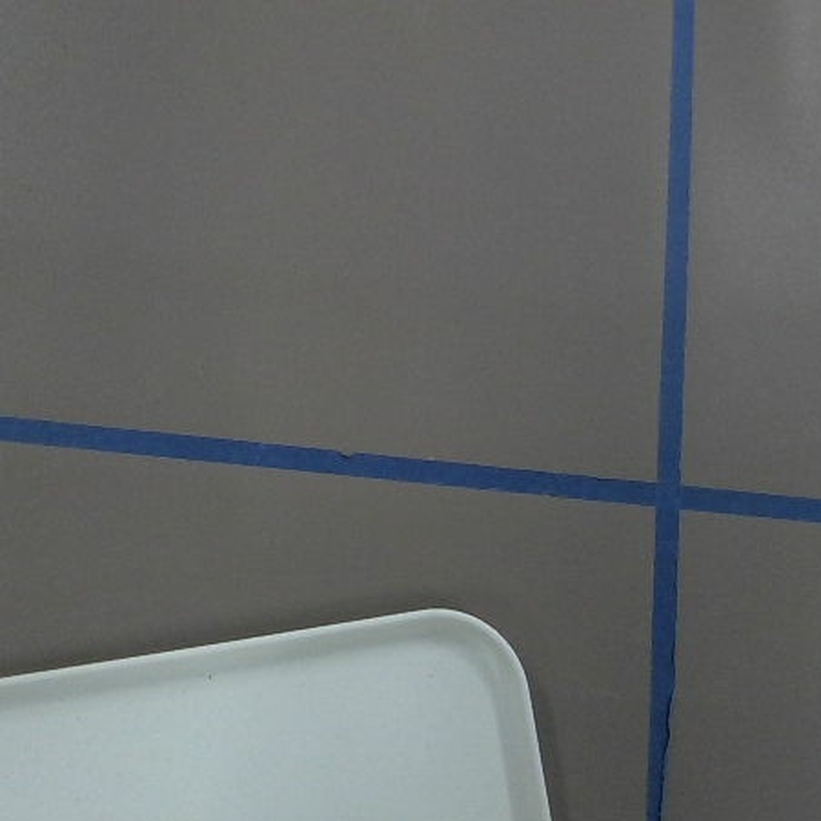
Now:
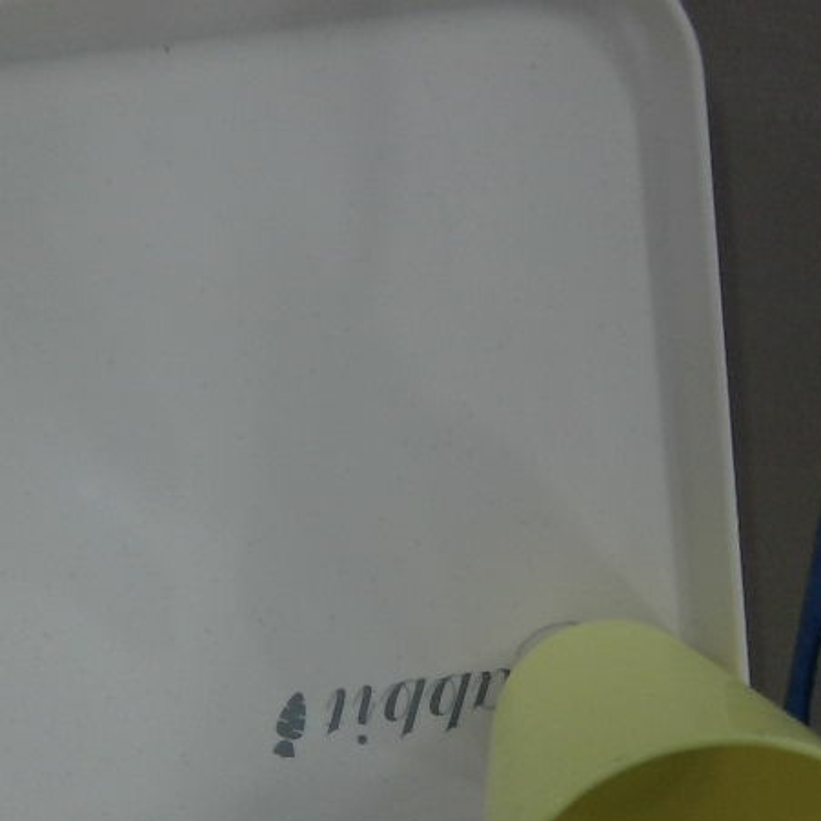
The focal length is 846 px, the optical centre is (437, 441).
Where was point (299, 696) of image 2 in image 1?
out of view
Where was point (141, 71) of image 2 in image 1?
[192, 691]
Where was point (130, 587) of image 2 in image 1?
out of view
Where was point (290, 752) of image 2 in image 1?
out of view
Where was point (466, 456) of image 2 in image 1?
out of view
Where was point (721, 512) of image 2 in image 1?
out of view
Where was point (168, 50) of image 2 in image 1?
[209, 677]
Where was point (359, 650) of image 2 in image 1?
out of view
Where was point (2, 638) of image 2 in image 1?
out of view
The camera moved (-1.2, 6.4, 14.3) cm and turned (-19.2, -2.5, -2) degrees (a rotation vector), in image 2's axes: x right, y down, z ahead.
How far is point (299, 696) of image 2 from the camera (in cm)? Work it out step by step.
Match in image 1: out of view, so can't triangulate
Estimated depth ≈ 21.1 cm
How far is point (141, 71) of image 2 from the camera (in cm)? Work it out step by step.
Match in image 1: (192, 691)
Lens distortion: small
Without the rotation = (192, 691) rotated by (19.2, 2.5, 2) degrees = (237, 392)
Disparity in y = 392 - 71 = 321 px
Pixels from centre = 392 - 441 = -49 px
Depth = (focal length · move down - pixels from centre · move ahead) / disparity = (846 · 6.4 - (-49) · 14.3) / 321 = (5414.4 - (-700.7)) / 321 = 6115.1 / 321 = 19.1 cm
